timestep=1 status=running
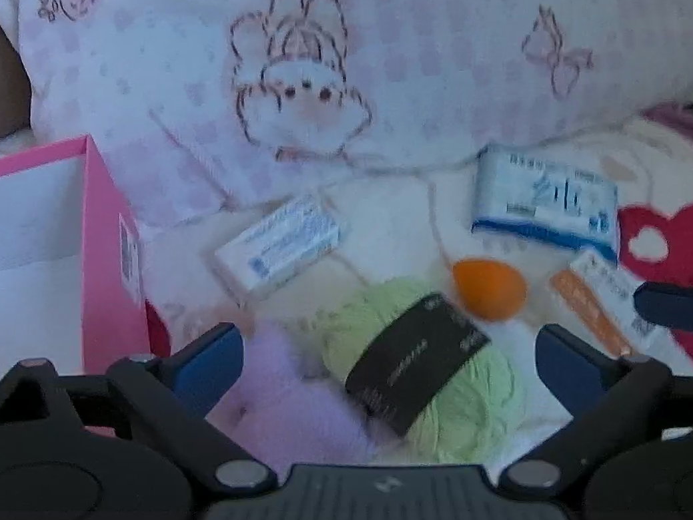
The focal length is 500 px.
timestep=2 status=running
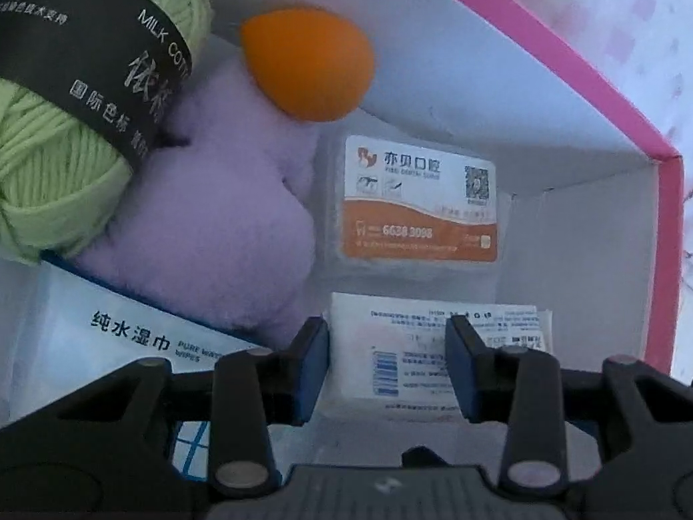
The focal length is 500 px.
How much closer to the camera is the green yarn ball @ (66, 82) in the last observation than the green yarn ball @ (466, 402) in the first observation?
12.2 centimetres
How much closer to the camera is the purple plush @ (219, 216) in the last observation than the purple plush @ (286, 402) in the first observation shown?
9.8 centimetres
